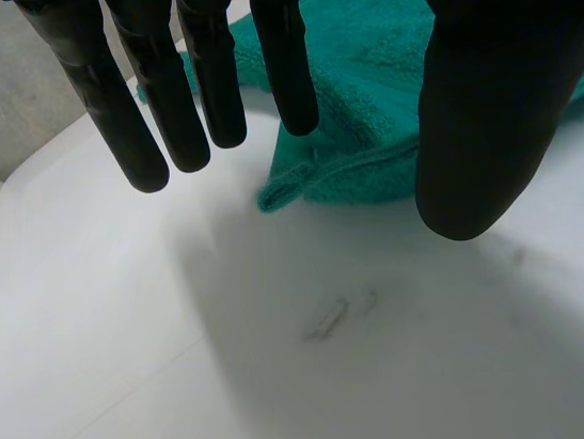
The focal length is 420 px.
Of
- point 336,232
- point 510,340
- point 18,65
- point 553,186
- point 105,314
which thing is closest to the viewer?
point 510,340

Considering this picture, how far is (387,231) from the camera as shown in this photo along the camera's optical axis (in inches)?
5.63

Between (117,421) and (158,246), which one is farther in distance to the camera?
(158,246)

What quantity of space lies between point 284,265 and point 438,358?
6.7 cm

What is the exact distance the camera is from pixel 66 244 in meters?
0.28

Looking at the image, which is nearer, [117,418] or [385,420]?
[385,420]

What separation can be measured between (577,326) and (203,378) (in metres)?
0.11

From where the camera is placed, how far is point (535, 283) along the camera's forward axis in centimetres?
10.7

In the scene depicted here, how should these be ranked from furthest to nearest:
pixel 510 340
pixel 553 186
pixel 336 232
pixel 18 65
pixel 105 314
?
pixel 18 65 → pixel 105 314 → pixel 336 232 → pixel 553 186 → pixel 510 340

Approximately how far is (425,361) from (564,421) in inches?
1.18

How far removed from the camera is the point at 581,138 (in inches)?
5.11

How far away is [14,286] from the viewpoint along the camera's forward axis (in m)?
0.28

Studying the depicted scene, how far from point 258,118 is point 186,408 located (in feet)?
0.57

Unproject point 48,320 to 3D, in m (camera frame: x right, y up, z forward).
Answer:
(-0.133, -0.056, 0.223)

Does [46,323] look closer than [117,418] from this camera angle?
No

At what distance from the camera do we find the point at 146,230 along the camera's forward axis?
0.770 feet

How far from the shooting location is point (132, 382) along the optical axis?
157 millimetres

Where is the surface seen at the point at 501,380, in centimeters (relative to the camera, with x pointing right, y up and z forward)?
(4.7, -3.6, 9.6)

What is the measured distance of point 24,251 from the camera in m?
0.32

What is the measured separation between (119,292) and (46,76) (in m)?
0.48

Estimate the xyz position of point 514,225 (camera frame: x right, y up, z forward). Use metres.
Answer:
(0.063, -0.002, 0.121)

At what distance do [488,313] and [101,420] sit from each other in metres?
0.14

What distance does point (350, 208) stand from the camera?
0.16 metres
